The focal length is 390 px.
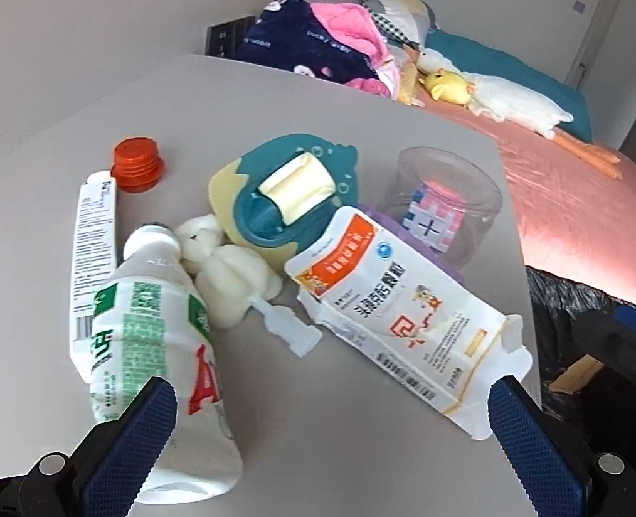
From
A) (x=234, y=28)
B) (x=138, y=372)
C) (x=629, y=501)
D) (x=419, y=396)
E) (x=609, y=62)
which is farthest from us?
(x=609, y=62)

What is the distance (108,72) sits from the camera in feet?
1.264

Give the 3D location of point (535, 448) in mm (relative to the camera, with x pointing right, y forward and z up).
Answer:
(51, 72, -44)

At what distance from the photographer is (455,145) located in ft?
1.473

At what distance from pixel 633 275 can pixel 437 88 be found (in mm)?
1022

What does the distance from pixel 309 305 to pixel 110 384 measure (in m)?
0.114

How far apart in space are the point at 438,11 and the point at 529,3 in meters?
0.722

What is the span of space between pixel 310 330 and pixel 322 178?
0.084 m

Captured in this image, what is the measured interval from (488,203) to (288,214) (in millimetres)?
138

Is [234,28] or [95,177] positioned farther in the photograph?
[234,28]

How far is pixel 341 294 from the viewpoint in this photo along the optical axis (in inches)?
8.37

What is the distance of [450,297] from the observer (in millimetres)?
202

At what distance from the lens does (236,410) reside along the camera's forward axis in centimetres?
17.4

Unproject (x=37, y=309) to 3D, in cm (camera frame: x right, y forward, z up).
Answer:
(-16.9, 18.7, -2.7)

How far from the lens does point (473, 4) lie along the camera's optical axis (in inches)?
89.35

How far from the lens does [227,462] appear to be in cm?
12.3

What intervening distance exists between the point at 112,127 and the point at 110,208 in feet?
0.599

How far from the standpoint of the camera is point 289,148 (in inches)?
9.86

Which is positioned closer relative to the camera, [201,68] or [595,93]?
[201,68]

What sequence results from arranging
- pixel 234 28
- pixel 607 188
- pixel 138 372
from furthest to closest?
pixel 607 188, pixel 234 28, pixel 138 372

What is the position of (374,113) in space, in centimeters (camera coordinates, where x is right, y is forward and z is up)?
(6.9, 46.2, 18.3)

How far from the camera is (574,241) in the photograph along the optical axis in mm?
919
